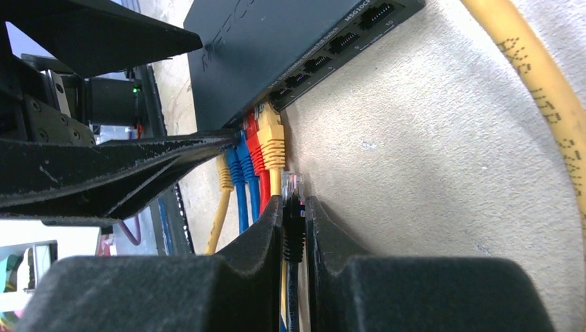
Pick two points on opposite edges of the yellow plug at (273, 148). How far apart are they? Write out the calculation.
True span: about 1.2 cm
Opposite edges: (261, 149), (284, 148)
Apparent span = sqrt((284 - 261)^2 + (149 - 148)^2) = 23 px
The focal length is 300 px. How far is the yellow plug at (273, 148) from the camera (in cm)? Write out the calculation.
Distance = focal length * true span / apparent span = 300 * 1.2 / 23 = 15.7 cm
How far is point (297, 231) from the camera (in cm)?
14.3
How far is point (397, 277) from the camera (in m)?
0.03
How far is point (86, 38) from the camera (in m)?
0.15
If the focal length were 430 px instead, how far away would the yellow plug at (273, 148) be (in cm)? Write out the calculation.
Distance = focal length * true span / apparent span = 430 * 1.2 / 23 = 22.4 cm
